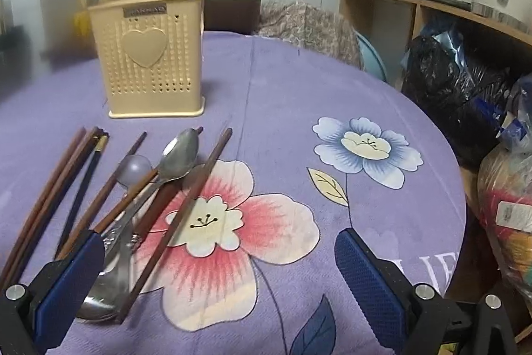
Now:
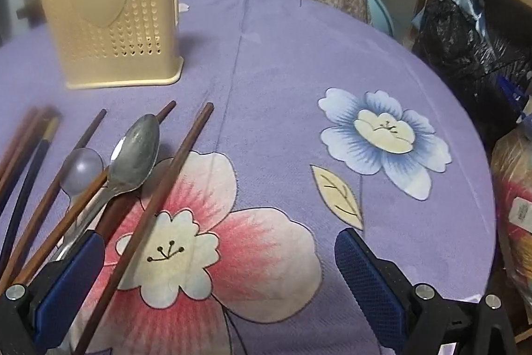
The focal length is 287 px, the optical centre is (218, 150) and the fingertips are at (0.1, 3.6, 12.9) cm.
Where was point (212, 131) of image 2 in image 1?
[233, 147]
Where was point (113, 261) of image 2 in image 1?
[164, 228]
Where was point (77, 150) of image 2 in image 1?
[129, 156]
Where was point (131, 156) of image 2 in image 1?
[179, 153]
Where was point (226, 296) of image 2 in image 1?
[250, 248]
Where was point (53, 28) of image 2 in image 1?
[103, 66]
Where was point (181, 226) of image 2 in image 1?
[214, 205]
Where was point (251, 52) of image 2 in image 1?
[259, 92]
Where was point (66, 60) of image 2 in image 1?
[113, 92]
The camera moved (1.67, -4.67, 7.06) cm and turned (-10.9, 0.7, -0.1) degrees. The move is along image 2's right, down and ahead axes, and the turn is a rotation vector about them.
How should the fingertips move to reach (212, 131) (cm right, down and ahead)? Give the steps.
Match in image 1: (233, 147)
Lens distortion: small
Corrected for the turn = (233, 147) rotated by (10.9, -0.7, 0.1) degrees = (230, 92)
Parallax in y = 92 − 131 = -39 px
Pixels from centre = 92 − 150 = -58 px
Depth = (focal length × move down − pixels from centre × move ahead) ÷ parallax = (287 × (-4.67) − (-58) × 7.06) ÷ (-39) = (-1340.29 − (-409.48)) ÷ (-39) = -930.81 ÷ (-39) = 23.9 cm
Right of the camera = (x − centre x) × depth ÷ focal length = (212 − 218) × 23.9 ÷ 287 = -0.5 cm
Down from the camera = (y − centre y) × depth ÷ focal length = (131 − 150) × 23.9 ÷ 287 = -1.6 cm
From the fingertips = (right, down, depth) − fingertips = (-0.5, -1.6, 23.9) − (0.1, 3.6, 12.9) = (-0.6, -5.2, 11.0) cm
Between the fingers? no
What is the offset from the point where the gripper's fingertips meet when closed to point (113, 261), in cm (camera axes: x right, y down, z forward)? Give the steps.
Match in image 1: (164, 228)
Lens distortion: too large to triangulate
Estimated depth ≈ 15.3 cm
Right of the camera ≈ -6.2 cm
Down from the camera ≈ 6.6 cm
From the fingertips = (right, down, depth) − fingertips = (-6.2, 6.6, 15.3) − (0.1, 3.6, 12.9) = (-6.3, 3.0, 2.4) cm
Between the fingers? no
